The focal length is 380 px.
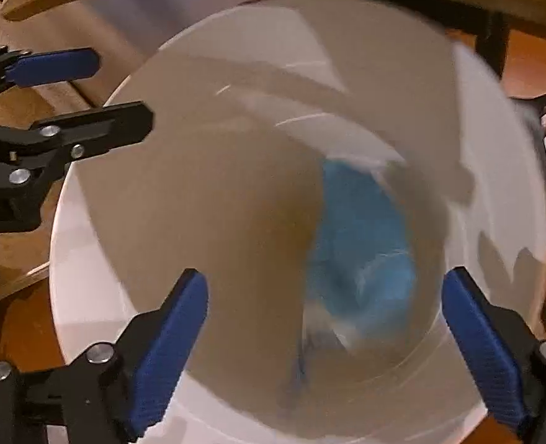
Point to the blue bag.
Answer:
(358, 234)

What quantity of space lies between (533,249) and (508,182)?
0.108 ft

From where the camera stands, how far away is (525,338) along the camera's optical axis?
0.237 feet

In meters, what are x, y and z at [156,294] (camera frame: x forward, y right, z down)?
(0.267, -0.085, 0.053)

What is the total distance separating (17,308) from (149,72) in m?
1.642

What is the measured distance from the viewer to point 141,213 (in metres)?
0.267

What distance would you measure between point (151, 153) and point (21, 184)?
6.60 inches

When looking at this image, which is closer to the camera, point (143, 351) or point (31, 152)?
point (143, 351)

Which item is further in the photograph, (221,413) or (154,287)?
(154,287)

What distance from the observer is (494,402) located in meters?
0.069

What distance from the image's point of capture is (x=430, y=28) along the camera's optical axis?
0.146 m

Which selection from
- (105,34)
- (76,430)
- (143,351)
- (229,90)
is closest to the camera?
(76,430)

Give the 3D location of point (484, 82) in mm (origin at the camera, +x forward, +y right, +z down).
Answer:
(135, 88, -58)

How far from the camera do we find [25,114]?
0.846 metres

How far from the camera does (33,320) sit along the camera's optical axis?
133.1 centimetres

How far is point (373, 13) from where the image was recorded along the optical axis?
0.551 feet

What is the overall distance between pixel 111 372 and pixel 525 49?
1.251m

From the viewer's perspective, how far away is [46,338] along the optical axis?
50.22 inches
